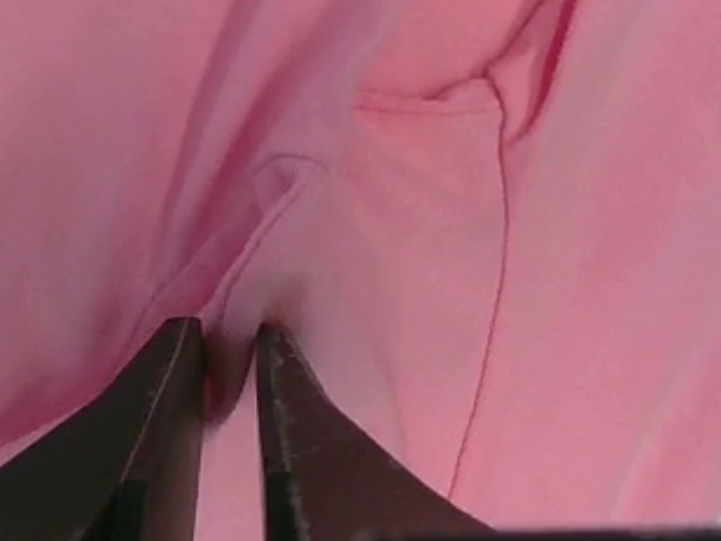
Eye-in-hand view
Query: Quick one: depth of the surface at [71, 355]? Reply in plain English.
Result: It's 7 inches away.
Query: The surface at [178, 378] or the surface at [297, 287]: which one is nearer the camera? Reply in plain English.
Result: It looks like the surface at [178, 378] is nearer.
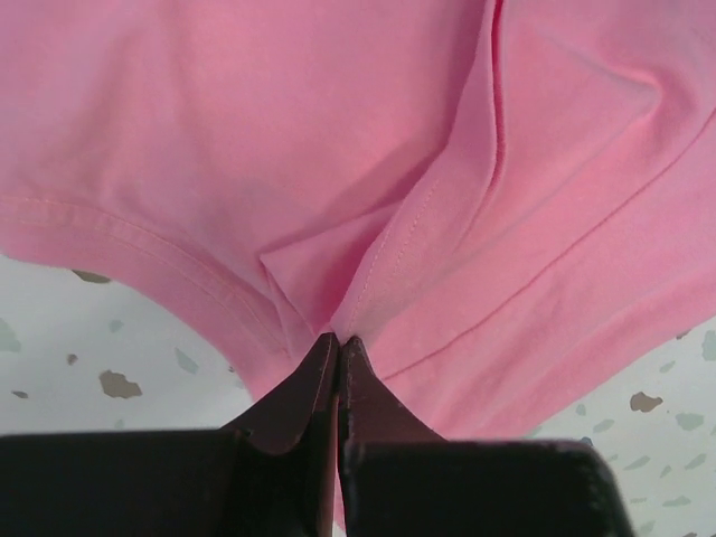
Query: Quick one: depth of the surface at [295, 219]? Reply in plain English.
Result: It's 6 inches away.
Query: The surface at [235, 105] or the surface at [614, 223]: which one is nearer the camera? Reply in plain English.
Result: It looks like the surface at [235, 105] is nearer.
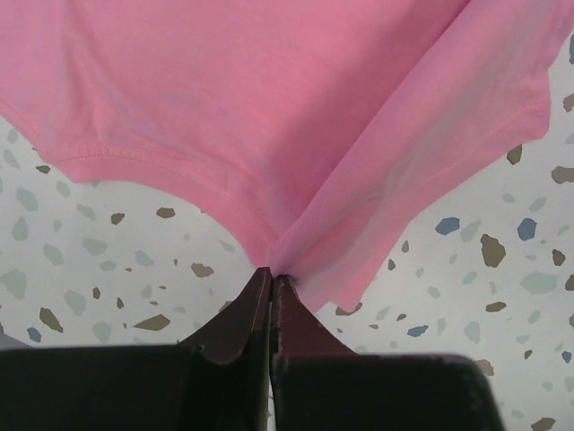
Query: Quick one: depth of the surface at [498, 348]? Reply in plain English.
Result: It's 10 inches away.
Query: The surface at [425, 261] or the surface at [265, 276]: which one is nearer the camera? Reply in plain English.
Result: It looks like the surface at [265, 276] is nearer.
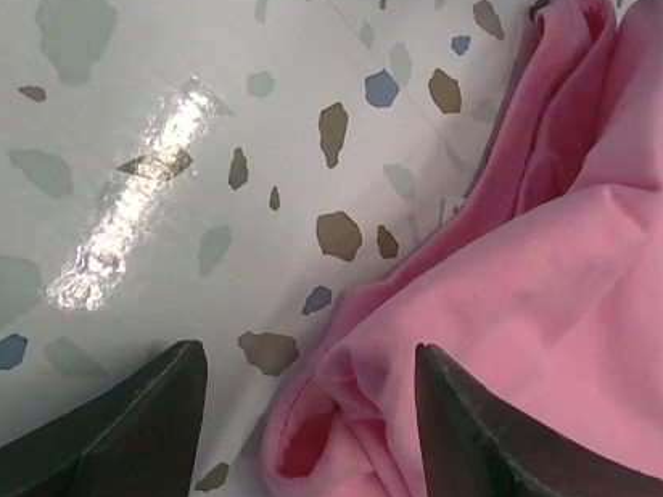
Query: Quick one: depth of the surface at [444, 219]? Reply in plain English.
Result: It's 9 inches away.
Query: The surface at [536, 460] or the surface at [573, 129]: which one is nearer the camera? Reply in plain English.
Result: It looks like the surface at [536, 460] is nearer.
